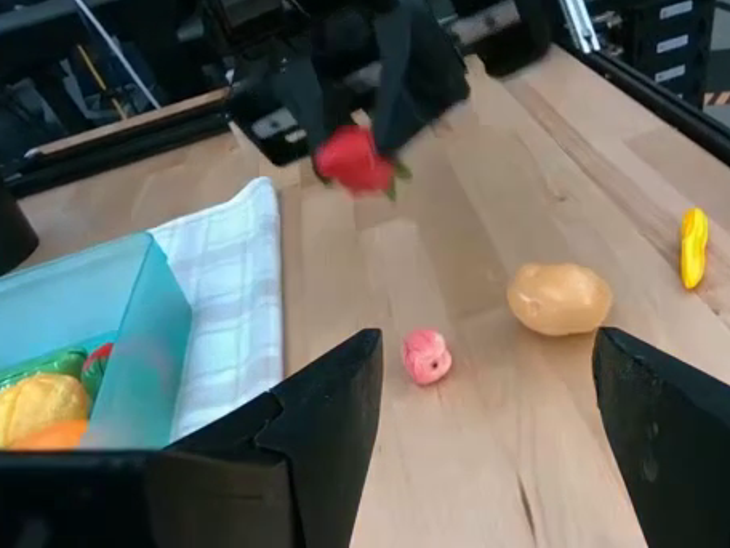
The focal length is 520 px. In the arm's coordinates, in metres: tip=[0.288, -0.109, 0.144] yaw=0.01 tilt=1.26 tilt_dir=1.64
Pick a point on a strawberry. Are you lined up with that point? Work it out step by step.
Strawberry: pixel (352, 161)
Spot straight below the gripper: below the image
Offset right in the image ~ -0.055 m
Offset up in the image ~ 0.138 m
Image right, in the arm's axes = (cos(yaw), sin(yaw)) = (cos(0.01), sin(0.01)) = (1.000, 0.010)
Image up, in the arm's axes = (-sin(yaw), cos(yaw)) = (-0.010, 1.000)
Move = offset right * image right + offset up * image up = -0.055 * (1.000, 0.010) + 0.138 * (-0.010, 1.000) = (-0.056, 0.137) m
Goal = tip + move = (0.288, -0.109) + (-0.056, 0.137) = (0.232, 0.028) m
Distance to move = sqrt((-0.056)**2 + 0.137**2) = 0.148 m
Lined up (within 0.02 m)? 0.148 >= 0.02, so no
